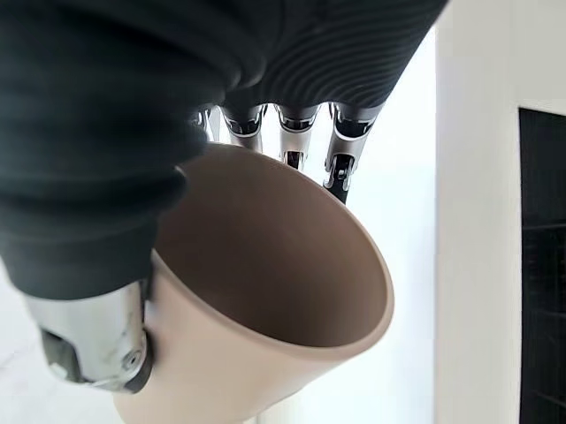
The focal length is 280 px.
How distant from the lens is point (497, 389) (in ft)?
0.443

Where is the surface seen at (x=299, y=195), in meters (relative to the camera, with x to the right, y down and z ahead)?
(0.015, -0.017, 0.142)

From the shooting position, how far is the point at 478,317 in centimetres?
13.5

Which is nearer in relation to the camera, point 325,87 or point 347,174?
point 325,87

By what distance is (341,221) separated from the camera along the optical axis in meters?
0.135

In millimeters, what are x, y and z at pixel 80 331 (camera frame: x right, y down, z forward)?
(-41, 23, 62)

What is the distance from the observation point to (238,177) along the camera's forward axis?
136mm

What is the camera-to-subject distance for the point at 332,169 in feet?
0.483

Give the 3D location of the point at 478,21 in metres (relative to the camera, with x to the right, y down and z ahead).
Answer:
(0.108, -0.107, 0.142)

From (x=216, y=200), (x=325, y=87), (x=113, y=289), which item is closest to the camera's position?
(x=113, y=289)

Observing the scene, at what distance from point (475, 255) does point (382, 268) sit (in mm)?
59

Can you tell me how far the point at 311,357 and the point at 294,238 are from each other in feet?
0.262

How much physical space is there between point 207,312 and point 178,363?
0.102ft

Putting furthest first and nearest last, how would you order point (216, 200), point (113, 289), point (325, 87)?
point (216, 200) → point (325, 87) → point (113, 289)

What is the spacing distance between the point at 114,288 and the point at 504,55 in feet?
0.680

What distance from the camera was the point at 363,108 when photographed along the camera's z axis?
0.098 m

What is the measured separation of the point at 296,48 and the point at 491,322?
5.98 inches

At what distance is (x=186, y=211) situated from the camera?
0.134 meters

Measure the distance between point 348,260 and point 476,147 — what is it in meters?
0.087

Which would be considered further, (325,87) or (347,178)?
(347,178)

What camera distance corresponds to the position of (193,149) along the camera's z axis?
2.37 inches

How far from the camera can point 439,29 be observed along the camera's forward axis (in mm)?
140
